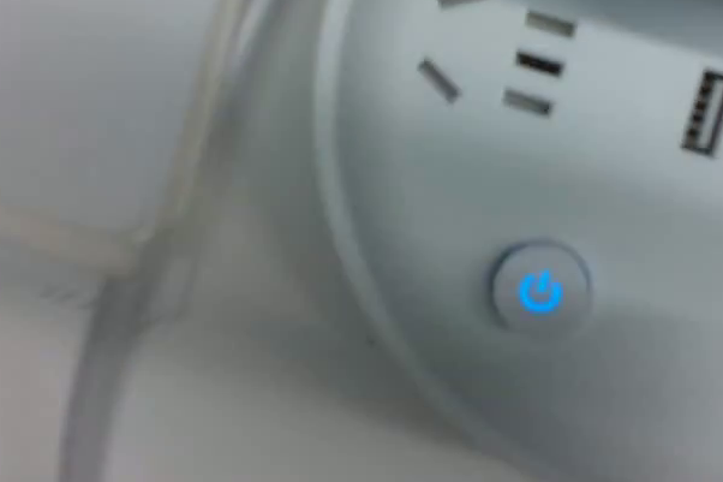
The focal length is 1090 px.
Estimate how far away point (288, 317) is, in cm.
20.7
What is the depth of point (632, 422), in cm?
17.3
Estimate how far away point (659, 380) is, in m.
0.171
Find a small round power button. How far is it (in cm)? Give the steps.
Location: (543, 292)
Opposite edges: (491, 290), (590, 290)
Size in the image = 590 - 491 = 99 px
Real size: about 1.5 cm
Depth = focal length * real size / size in the image = 1090 * 1.5 / 99 = 16.5 cm
